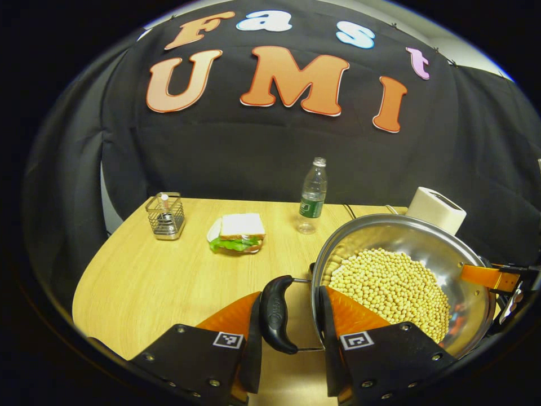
1. Am I right that pixel (361, 163) is closer to the camera than the sandwich at (237, 232), or not? Reply YES or NO.
NO.
2. How far would I have to move to get from the wooden table at (155, 282) to the steel pot at (437, 248) in a straight line? Tell me briefly.
I get 527 millimeters.
3. Depth to the wooden table at (155, 282), please. Tell me briefly.
Depth: 283 millimeters.
4. Which one's further back, pixel (289, 225) or the steel pot at (437, 248)? Tell me briefly.
Farther: pixel (289, 225)
